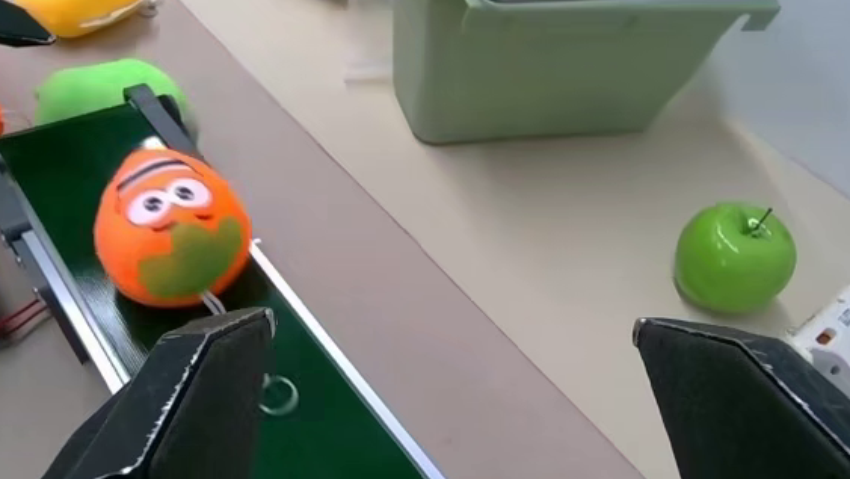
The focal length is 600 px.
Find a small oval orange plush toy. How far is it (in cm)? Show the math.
Location: (171, 231)
Edges: (101, 198), (241, 268)
Size in pixels = √((241 - 101)² + (268 - 198)²) = 157 px
Physical size ≈ 7.1 cm
Distance = focal length × physical size / size in pixels = 600 × 7.1 / 157 = 27.1 cm
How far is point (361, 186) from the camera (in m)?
0.450
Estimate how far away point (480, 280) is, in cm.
41.4
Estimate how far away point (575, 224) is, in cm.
46.2
